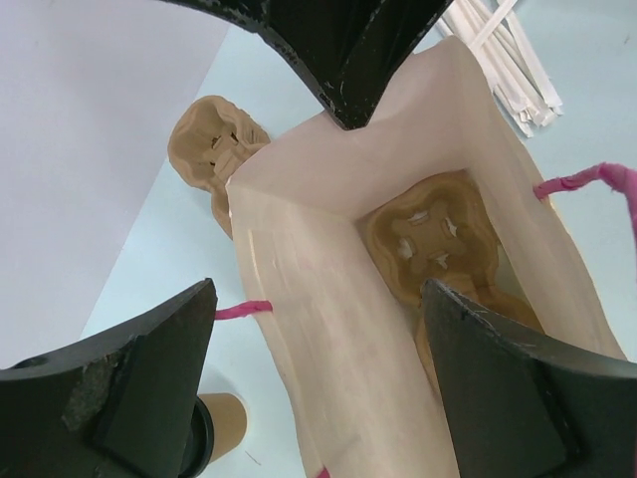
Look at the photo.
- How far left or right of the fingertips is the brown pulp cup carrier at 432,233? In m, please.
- Right by 0.103 m
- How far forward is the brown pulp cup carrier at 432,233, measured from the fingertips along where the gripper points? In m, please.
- 0.149 m
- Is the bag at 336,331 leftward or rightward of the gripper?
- Right
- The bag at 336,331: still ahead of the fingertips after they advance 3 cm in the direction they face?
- No
